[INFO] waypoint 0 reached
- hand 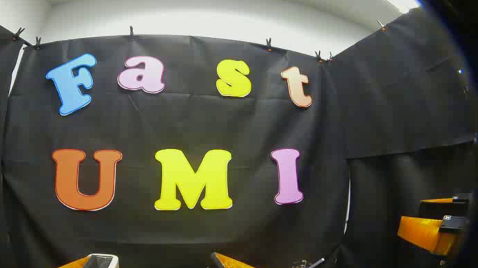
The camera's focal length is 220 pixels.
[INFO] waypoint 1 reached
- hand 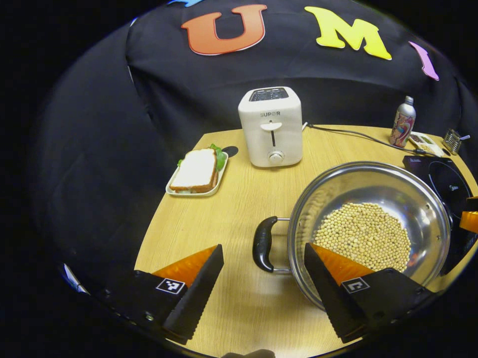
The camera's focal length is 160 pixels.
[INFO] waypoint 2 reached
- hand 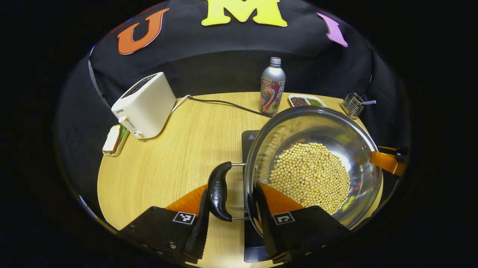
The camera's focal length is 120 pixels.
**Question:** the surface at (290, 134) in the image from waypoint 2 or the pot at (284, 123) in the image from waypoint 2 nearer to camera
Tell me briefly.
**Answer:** the pot at (284, 123) in the image from waypoint 2

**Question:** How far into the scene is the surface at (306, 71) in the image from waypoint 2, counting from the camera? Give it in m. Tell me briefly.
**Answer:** Somewhere near 0.42 m.

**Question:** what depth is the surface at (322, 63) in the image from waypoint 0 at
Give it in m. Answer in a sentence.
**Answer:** I'd say 1.31 m.

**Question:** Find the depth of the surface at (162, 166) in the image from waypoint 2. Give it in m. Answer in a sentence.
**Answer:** The surface at (162, 166) in the image from waypoint 2 sits about 0.24 m away.

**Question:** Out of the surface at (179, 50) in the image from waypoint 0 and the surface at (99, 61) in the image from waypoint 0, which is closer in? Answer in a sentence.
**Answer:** The surface at (99, 61) in the image from waypoint 0 is closer.

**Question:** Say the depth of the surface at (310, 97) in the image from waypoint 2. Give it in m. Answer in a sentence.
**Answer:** The surface at (310, 97) in the image from waypoint 2 sits about 0.41 m away.

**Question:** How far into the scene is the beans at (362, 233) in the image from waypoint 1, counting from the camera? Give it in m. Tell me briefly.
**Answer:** 0.18 m, roughly.

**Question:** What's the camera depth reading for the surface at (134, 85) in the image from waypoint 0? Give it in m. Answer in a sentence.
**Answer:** It's 0.89 m away.

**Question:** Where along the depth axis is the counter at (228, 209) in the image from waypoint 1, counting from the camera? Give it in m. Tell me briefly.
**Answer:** 0.30 m.

